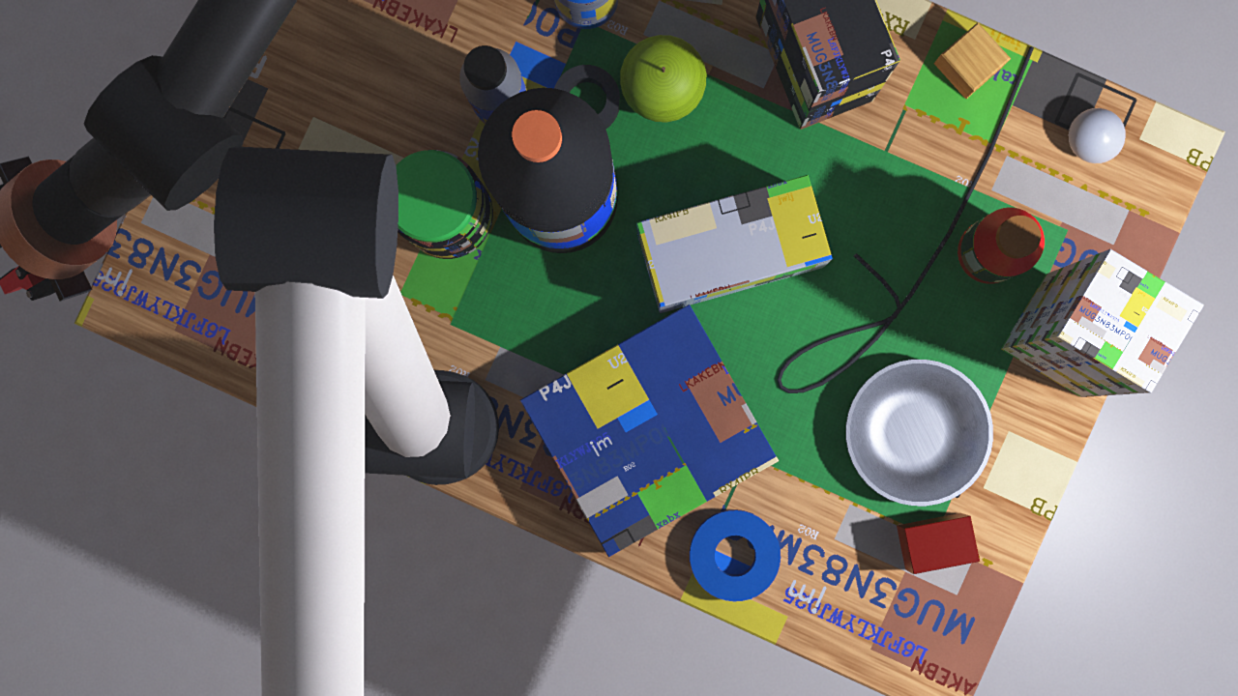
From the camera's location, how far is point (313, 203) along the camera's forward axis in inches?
31.86

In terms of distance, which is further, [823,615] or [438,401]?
[823,615]

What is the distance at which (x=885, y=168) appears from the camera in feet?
4.669

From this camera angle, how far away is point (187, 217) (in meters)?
1.432

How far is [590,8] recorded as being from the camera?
136.3cm

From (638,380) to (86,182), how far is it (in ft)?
1.552

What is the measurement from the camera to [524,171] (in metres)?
1.150

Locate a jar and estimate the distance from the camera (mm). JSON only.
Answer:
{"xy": [442, 204], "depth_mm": 1308}

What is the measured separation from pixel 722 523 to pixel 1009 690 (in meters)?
0.761

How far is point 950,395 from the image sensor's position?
1405 millimetres

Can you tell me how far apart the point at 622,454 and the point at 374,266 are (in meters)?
0.575

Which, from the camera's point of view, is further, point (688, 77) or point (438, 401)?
point (688, 77)

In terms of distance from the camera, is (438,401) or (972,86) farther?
(972,86)

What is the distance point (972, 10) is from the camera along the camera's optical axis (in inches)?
80.86

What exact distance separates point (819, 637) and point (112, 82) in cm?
70.6

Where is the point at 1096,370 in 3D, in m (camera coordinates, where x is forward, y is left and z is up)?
(1.255, -0.332, -0.016)

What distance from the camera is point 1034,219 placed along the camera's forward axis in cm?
133.3

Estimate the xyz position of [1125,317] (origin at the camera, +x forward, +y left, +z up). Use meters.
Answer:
(1.215, -0.341, 0.020)
